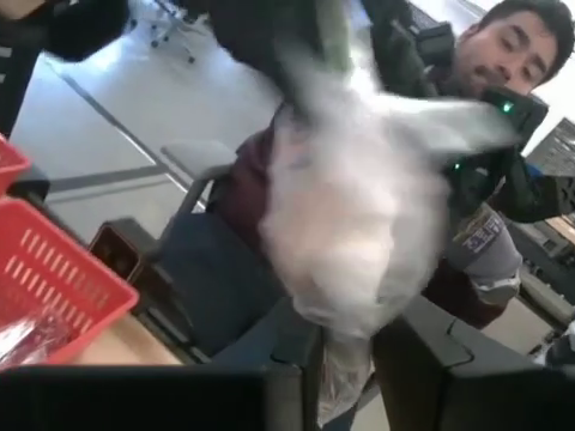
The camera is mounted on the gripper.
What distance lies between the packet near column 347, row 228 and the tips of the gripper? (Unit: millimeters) 44 mm.
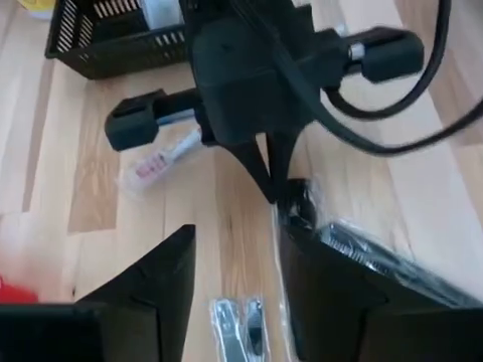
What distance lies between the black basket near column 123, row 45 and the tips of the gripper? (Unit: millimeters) 248 mm.
